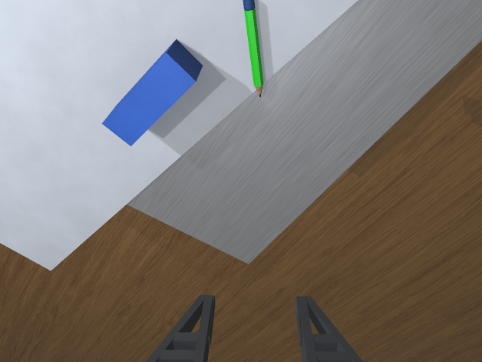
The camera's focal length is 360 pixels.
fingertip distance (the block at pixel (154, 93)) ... 27.2 centimeters
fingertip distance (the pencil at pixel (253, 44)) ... 28.6 centimeters
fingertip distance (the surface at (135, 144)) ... 35.0 centimeters
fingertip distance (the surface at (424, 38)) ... 33.8 centimeters
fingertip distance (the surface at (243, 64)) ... 29.7 centimeters
